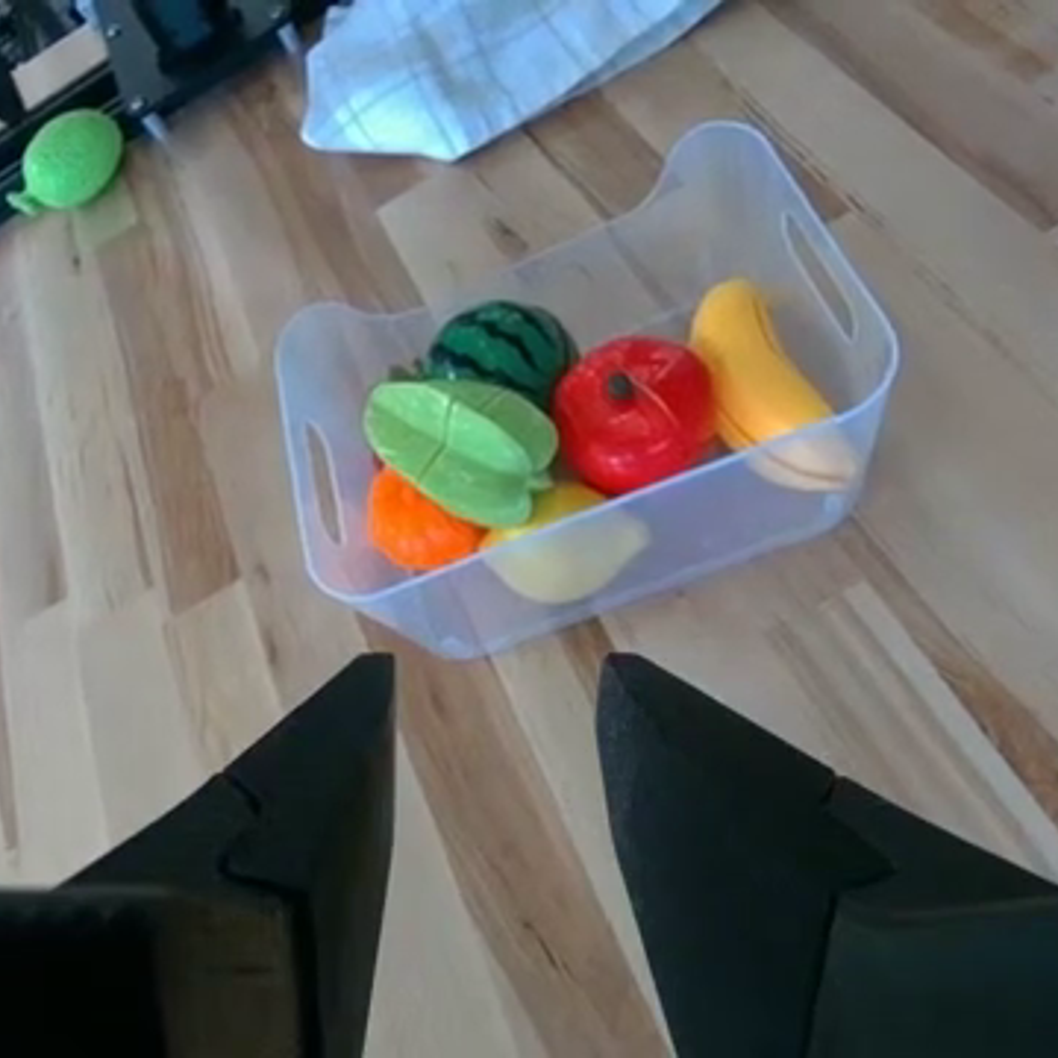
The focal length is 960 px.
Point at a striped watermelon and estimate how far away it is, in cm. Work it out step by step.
Position in the image: (501, 342)
Edges: (443, 331), (571, 364)
Size in pixels = √((571 - 443)² + (364 - 331)²) = 132 px
True size ≈ 5.0 cm
Depth = focal length × true size / size in pixels = 960 × 5.0 / 132 = 36.4 cm
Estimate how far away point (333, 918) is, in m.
0.068
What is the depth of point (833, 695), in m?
0.312
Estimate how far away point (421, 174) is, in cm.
50.5
